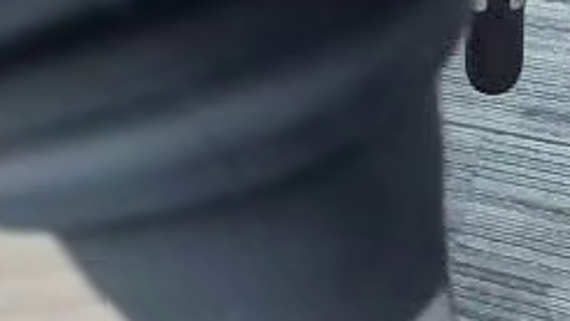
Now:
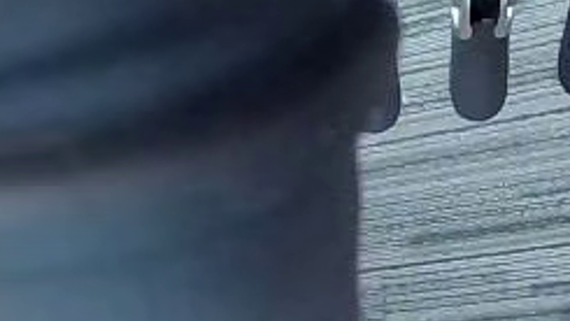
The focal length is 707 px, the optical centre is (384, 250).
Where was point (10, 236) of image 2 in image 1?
moved
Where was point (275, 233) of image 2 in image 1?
on the gripper
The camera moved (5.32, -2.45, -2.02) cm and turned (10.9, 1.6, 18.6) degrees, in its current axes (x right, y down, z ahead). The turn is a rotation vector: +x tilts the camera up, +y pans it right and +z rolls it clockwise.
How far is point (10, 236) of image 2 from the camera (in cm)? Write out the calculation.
In image 1: it moved, so can't triangulate
Estimated depth ~ 5.0 cm
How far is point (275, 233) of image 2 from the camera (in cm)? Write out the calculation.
In image 1: it moves with the camera, so can't triangulate
Estimated depth ~ 5.8 cm
